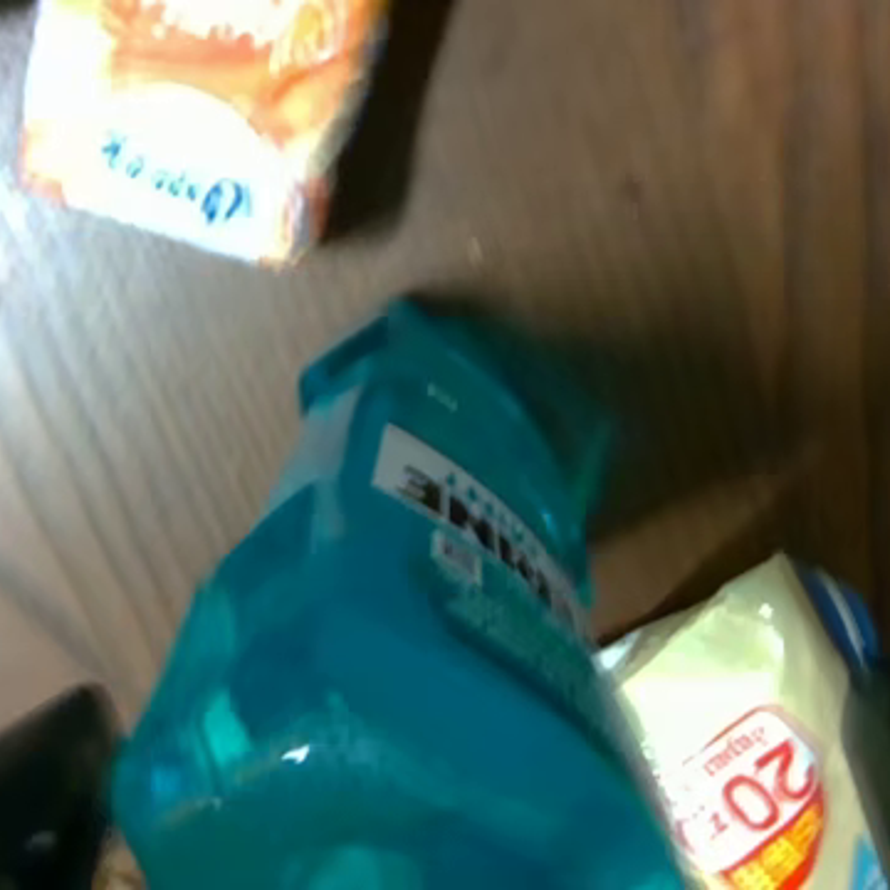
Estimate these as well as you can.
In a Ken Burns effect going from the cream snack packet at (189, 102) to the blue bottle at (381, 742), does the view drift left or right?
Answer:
right
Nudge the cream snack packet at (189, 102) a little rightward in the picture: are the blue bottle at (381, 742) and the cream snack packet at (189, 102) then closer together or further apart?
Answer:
closer together
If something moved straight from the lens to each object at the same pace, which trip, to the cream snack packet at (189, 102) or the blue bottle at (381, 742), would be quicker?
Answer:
the blue bottle
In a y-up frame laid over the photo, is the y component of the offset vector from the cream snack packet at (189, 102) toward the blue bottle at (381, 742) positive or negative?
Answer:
negative
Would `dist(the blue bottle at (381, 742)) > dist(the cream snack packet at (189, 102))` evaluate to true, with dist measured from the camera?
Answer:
no
